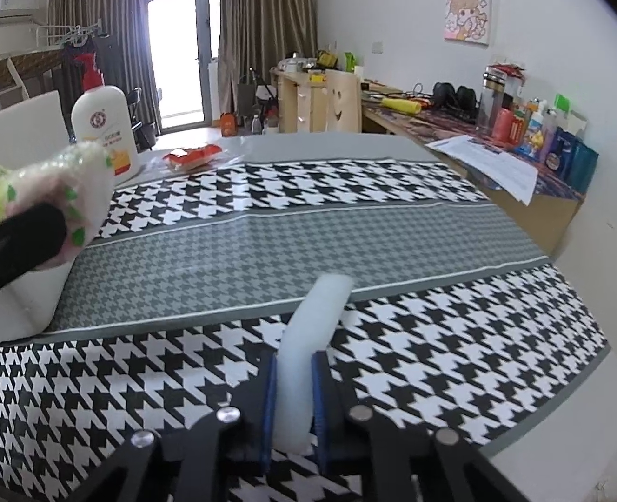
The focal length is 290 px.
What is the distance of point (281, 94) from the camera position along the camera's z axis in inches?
89.30

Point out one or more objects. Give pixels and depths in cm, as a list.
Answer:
- white foam tube (315, 333): 13.0 cm

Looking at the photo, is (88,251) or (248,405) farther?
(88,251)

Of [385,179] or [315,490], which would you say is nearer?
[315,490]

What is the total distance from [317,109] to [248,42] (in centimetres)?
214.0

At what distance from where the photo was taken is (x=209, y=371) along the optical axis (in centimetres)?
13.9

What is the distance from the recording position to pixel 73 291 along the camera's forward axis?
0.577 ft

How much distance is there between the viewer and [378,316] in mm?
175

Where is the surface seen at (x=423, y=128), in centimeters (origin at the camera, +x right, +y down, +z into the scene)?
(27.9, -30.3, 61.0)

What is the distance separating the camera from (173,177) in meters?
0.332

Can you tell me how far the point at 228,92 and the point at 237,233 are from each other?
344.7cm

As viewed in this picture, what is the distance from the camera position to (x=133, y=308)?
0.554 feet

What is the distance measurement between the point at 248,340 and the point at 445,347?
12.2 centimetres

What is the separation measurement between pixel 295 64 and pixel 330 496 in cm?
270.3

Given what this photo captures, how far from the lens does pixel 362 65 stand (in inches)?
74.20

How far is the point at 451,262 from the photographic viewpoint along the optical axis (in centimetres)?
22.3

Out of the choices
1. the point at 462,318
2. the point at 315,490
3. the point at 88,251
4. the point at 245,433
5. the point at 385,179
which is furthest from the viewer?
the point at 385,179

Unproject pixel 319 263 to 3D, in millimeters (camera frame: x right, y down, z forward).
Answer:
(8, 9, 212)
